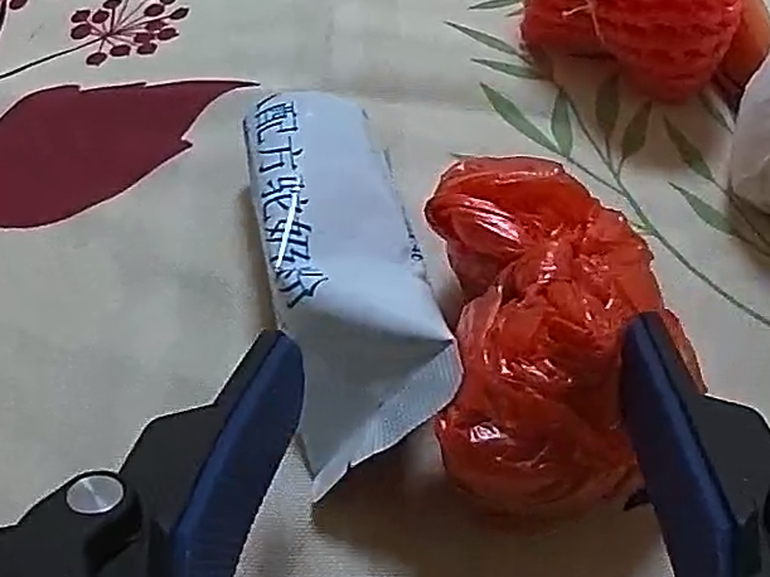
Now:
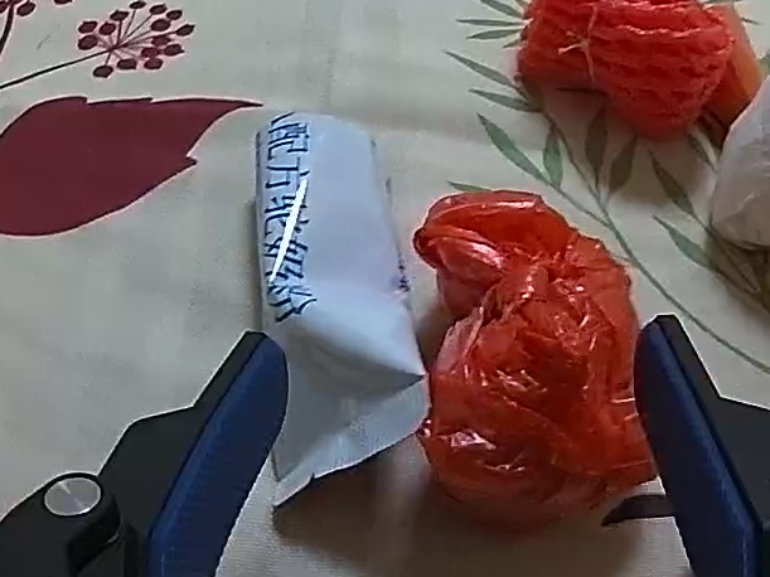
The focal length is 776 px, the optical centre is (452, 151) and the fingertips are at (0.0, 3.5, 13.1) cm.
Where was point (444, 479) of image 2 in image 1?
[460, 475]
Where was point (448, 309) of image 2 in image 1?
[462, 286]
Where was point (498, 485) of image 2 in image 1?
[518, 482]
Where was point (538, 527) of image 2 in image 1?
[560, 519]
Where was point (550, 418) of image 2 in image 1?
[574, 411]
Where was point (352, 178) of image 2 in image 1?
[348, 154]
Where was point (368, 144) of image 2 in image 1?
[361, 120]
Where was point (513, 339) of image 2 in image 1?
[538, 325]
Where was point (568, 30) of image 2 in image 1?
out of view
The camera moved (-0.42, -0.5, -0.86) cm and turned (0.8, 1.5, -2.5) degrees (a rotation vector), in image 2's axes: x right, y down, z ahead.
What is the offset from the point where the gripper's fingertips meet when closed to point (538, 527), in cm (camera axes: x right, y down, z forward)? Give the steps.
In image 1: (560, 519)
Lens distortion: too large to triangulate
Depth ≈ 14.5 cm
Right of the camera ≈ 1.8 cm
Down from the camera ≈ 7.7 cm
From the fingertips = (right, down, depth) - fingertips = (1.8, 7.7, 14.5) - (0.0, 3.5, 13.1) = (1.8, 4.2, 1.4) cm
Between the fingers? no
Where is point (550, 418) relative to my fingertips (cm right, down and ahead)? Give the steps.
In image 1: (574, 411)
Lens distortion: small
Without the rotation = (574, 411) rotated by (-0.8, -1.5, 2.5) degrees = (542, 427)
Parallax in y = 427 - 418 = 9 px, too small to triangulate
Depth ≈ 12.6 cm
Right of the camera ≈ 1.7 cm
Down from the camera ≈ 4.6 cm
From the fingertips = (right, down, depth) - fingertips = (1.7, 4.6, 12.6) - (0.0, 3.5, 13.1) = (1.7, 1.1, -0.5) cm
Between the fingers? yes
